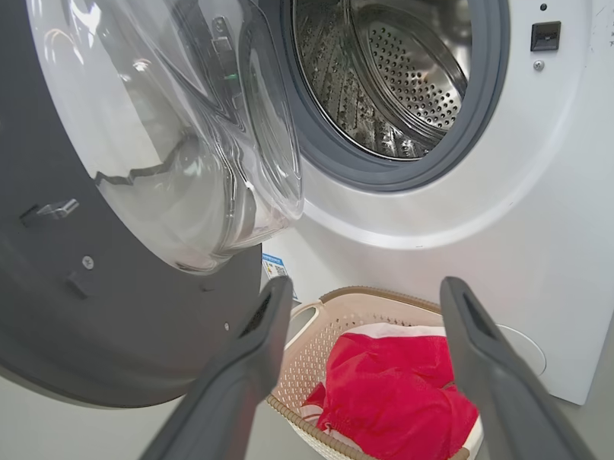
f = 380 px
Q1. What is the depth value of the point at (251, 163) (centimetres)?
A1. 31.8

Q2. Give me the depth of the point at (602, 169). Answer in centimetres.
A2. 29.5

Q3. How much farther into the scene does the point at (422, 92) lie than the point at (546, 257) (centimetres)?
A3. 41.3

Q4. distance from camera to the point at (180, 176) (centimetres)?
A4. 27.3

Q5. Not the pixel distance, the real one: how far is the point at (602, 169) from the point at (65, 172) (centimetres)?
A5. 38.4

